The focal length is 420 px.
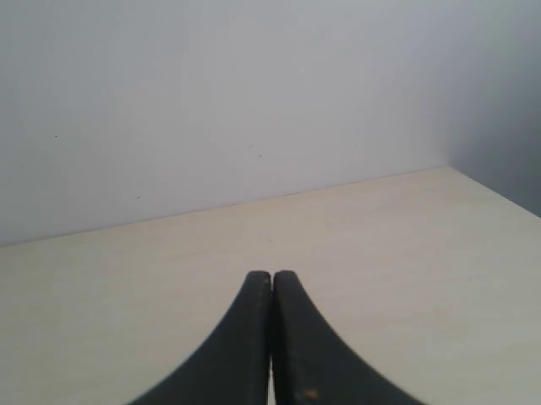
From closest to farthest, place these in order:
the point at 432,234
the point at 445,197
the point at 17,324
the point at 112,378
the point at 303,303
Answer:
1. the point at 303,303
2. the point at 112,378
3. the point at 17,324
4. the point at 432,234
5. the point at 445,197

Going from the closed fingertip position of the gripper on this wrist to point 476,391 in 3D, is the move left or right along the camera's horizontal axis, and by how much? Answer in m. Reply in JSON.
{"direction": "right", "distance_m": 0.168}

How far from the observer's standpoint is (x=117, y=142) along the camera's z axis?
63.6cm

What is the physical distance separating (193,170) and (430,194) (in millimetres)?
387

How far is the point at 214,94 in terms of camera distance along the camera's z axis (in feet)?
2.05

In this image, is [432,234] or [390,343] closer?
[390,343]

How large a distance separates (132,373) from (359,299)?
0.24 m

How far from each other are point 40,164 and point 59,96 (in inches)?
4.43

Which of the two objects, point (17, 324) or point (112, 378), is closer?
point (112, 378)

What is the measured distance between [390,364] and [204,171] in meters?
0.42

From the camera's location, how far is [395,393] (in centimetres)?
6.4

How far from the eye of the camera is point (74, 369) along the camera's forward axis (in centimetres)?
40.7

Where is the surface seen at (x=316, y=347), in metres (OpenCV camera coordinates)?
(0.009, 0.030, 0.079)

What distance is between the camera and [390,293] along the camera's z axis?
0.46 m

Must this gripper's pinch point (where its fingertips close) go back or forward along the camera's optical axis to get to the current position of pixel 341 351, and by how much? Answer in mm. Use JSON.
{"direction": "back", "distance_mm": 42}

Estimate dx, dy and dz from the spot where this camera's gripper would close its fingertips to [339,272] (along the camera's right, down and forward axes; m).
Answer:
(0.086, 0.073, 0.387)

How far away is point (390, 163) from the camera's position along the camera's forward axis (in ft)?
2.42

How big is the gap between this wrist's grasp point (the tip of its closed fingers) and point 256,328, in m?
0.04

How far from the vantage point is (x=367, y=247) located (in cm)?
55.2

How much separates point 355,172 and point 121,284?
423 mm

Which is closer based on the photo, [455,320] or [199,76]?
[455,320]

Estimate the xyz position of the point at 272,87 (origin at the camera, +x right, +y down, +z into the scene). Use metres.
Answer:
(0.005, -0.151, 0.634)

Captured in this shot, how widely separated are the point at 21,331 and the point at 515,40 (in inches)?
31.38

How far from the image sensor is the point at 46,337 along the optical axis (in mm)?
453

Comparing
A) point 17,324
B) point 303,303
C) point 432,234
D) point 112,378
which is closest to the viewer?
point 303,303

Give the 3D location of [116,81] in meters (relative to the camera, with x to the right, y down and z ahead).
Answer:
(-0.216, -0.149, 0.593)

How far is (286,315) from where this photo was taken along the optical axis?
91 millimetres
